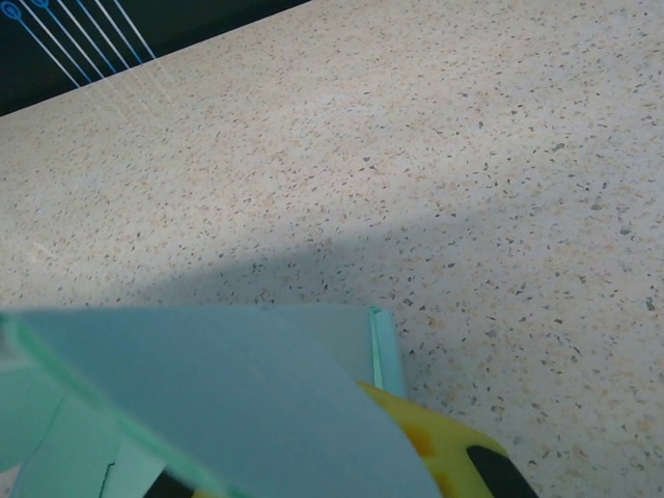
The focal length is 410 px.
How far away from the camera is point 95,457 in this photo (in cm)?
16.4

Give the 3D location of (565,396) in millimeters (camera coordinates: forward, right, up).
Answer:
(155, 89, -55)

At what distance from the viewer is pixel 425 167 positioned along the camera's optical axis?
0.791 feet

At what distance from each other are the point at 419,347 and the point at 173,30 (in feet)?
1.50

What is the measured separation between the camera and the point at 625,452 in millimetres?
140

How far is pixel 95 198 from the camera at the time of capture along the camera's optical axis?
334 millimetres

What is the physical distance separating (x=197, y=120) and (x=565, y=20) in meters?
0.29

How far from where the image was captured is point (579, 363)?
0.523ft

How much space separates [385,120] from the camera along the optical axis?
275 millimetres

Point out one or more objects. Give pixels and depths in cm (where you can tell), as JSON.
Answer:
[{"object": "tabletop", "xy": [466, 156], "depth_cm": 23.6}, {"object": "paper box", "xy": [208, 394]}]

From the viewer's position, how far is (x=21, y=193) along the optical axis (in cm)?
38.0

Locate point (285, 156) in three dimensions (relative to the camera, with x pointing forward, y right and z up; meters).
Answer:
(0.287, -0.034, 0.068)

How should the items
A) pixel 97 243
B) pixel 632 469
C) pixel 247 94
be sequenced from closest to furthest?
pixel 632 469, pixel 97 243, pixel 247 94

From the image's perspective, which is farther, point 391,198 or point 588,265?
point 391,198

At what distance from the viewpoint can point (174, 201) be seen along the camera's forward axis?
298 millimetres

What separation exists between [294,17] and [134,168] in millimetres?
220

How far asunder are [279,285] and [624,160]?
0.19 metres

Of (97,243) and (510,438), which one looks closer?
(510,438)
